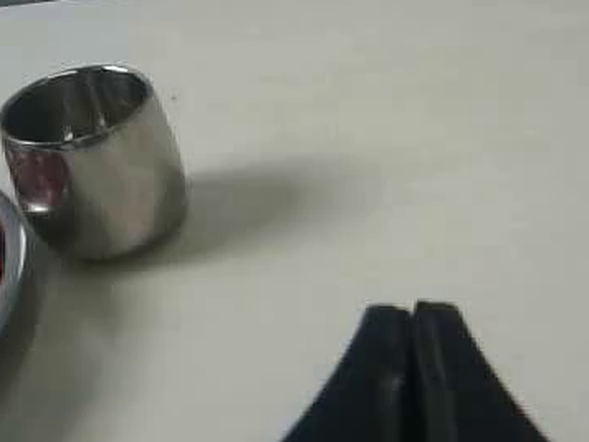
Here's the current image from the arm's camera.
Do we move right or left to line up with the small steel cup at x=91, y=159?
left
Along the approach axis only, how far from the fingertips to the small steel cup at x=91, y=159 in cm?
23.2
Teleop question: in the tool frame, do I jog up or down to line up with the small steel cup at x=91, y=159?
down
